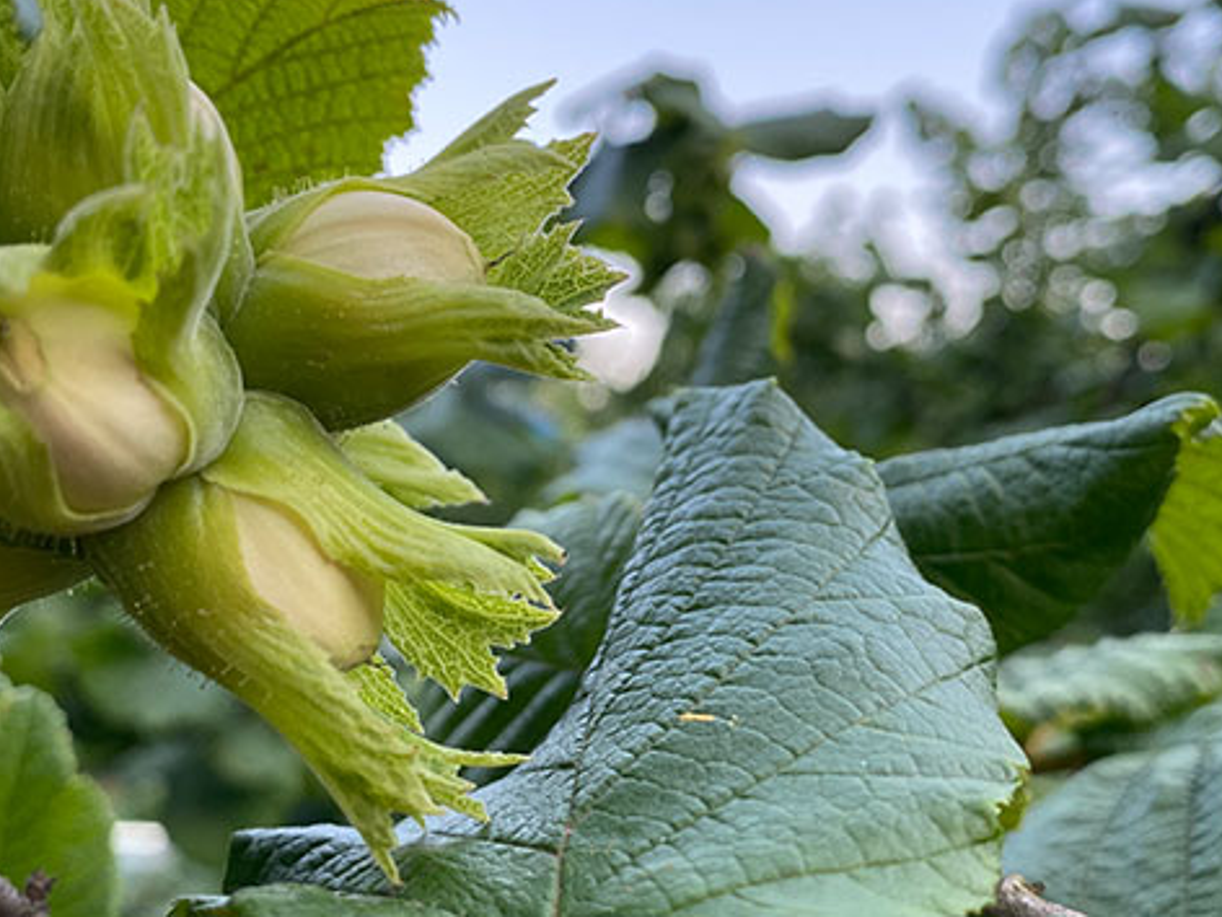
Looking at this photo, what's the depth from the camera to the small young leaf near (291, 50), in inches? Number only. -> 8.1
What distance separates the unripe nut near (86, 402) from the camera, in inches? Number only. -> 6.1
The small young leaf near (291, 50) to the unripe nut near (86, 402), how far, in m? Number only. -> 0.059
